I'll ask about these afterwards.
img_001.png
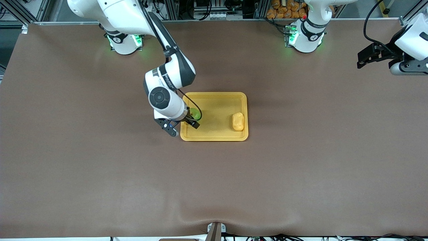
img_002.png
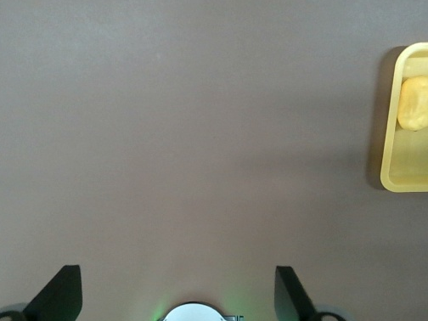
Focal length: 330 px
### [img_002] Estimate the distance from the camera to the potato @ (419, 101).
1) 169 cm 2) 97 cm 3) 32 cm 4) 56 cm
4

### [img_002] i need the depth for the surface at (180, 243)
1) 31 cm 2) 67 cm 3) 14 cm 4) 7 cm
2

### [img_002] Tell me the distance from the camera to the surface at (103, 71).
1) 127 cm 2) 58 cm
2

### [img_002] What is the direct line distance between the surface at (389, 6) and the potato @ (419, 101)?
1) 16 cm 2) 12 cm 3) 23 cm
1

